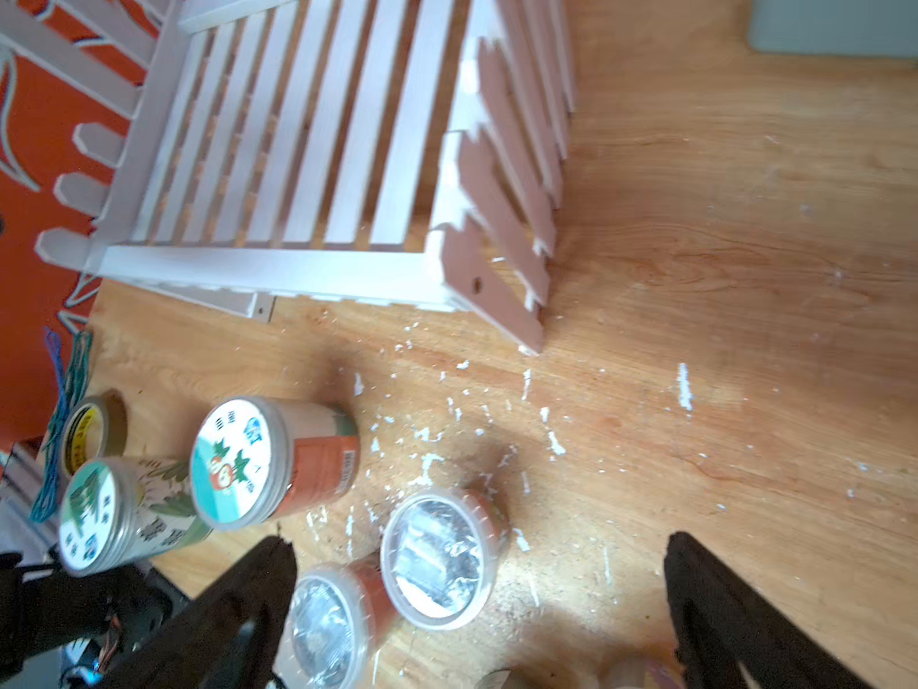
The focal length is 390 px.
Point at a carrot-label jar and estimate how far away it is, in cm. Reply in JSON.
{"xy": [275, 451], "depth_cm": 25.3}
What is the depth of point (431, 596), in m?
0.218
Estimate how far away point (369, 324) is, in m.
0.350
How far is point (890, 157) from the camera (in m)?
0.229
